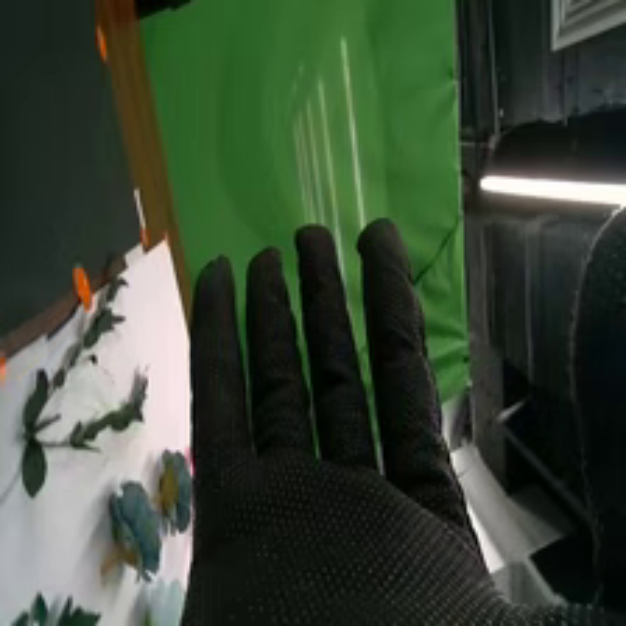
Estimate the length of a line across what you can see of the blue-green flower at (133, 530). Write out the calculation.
Physical span ≈ 3.0 cm
Edge pixels: (113, 529), (157, 533)
Span in the image = √((157 − 113)² + (533 − 529)²) = 44 px
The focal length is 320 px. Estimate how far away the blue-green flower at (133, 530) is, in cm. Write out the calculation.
Distance from the camera = focal length × physical span ÷ span in the image = 320 × 3.0 ÷ 44 = 21.8 cm
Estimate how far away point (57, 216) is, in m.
0.216
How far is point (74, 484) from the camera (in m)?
0.189
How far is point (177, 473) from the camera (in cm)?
27.7
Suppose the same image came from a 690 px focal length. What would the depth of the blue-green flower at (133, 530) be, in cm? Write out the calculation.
Distance from the camera = focal length × physical span ÷ span in the image = 690 × 3.0 ÷ 44 = 47.0 cm
